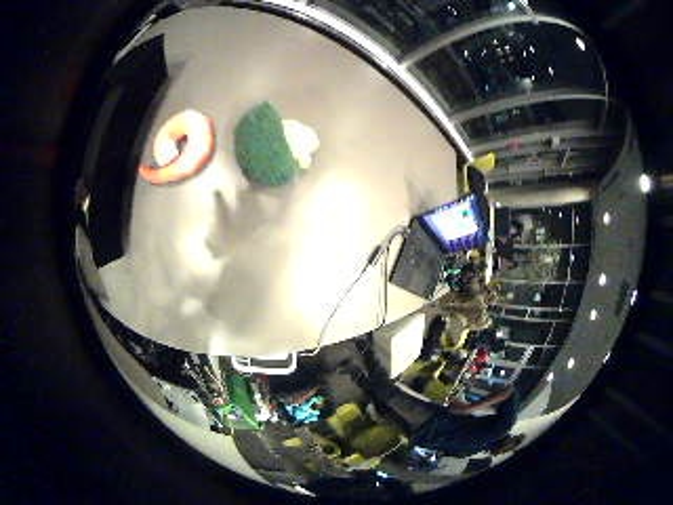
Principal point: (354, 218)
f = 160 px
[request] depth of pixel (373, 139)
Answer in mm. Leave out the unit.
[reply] 470
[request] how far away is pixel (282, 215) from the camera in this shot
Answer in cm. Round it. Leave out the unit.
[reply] 30
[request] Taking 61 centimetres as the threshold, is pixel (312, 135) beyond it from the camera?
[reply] no
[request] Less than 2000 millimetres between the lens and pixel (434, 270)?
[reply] yes
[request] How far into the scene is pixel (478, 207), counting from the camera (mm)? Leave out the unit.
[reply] 458
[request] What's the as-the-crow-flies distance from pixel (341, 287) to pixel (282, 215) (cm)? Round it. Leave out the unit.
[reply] 23
